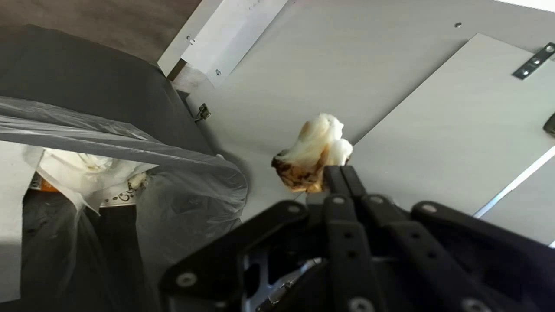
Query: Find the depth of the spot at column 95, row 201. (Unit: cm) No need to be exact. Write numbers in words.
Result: fifty-six centimetres
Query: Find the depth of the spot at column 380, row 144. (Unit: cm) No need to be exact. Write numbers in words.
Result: forty centimetres
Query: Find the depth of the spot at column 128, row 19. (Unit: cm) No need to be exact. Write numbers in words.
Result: seventy-seven centimetres
